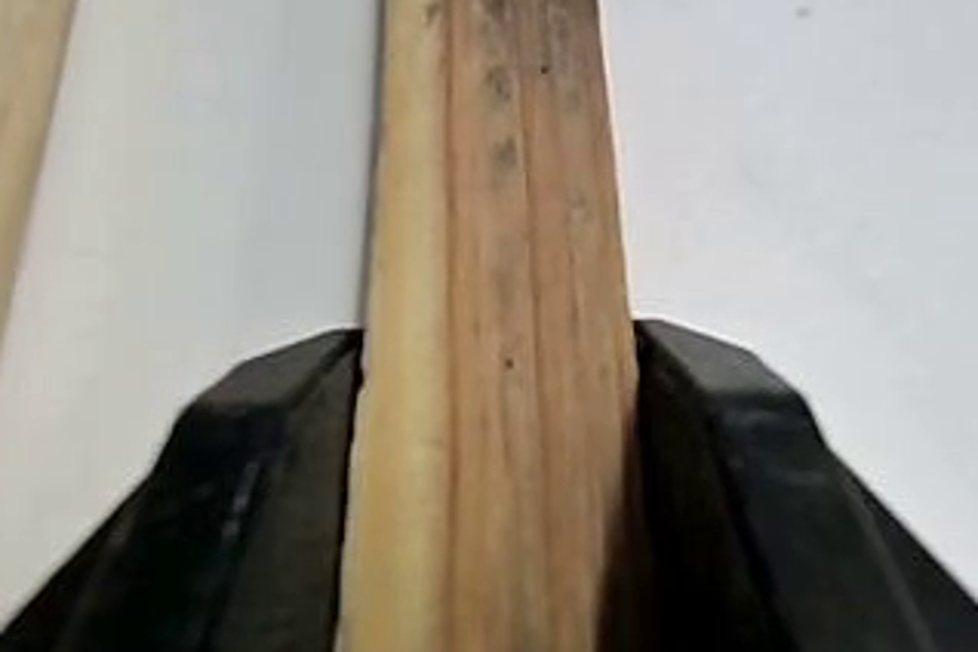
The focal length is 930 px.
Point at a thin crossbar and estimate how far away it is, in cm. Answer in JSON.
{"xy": [487, 115], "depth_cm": 10.5}
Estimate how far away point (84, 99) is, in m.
0.124
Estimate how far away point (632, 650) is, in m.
0.077
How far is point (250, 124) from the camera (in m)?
0.122
